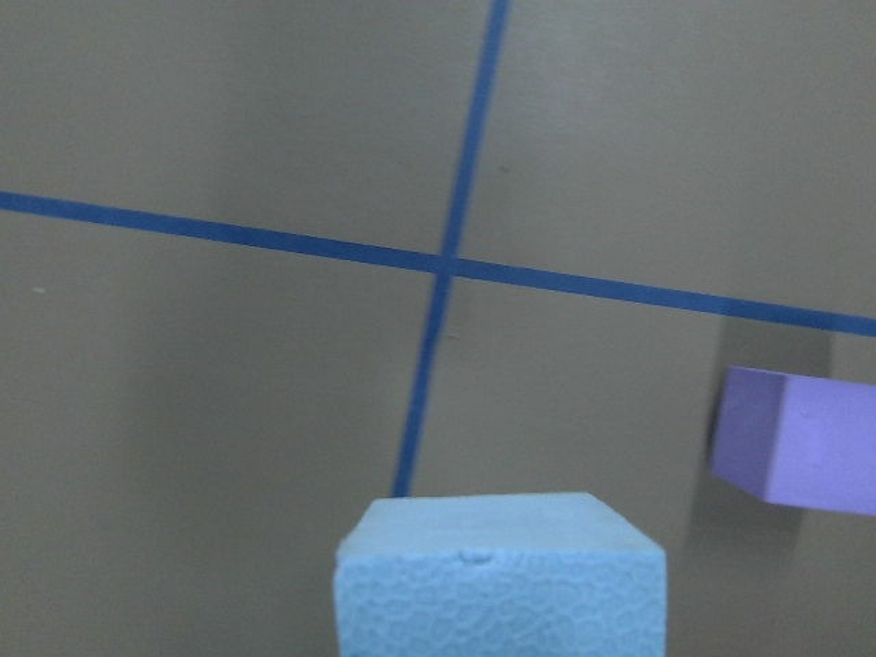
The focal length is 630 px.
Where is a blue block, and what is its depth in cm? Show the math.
Position in the image: (482, 575)
Endpoints: (336, 574), (665, 574)
Apparent size = 665 − 336 = 329 px
Actual size ≈ 5.6 cm
Distance = focal length × actual size / apparent size = 630 × 5.6 / 329 = 10.7 cm
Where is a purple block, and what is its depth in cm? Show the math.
Position in the image: (795, 437)
Endpoints: (791, 504), (808, 376)
Apparent size = √((808 − 791)² + (504 − 376)²) = 129 px
Actual size ≈ 5.5 cm
Distance = focal length × actual size / apparent size = 630 × 5.5 / 129 = 26.9 cm
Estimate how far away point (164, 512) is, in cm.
32.8
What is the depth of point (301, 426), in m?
0.332
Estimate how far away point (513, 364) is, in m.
0.334
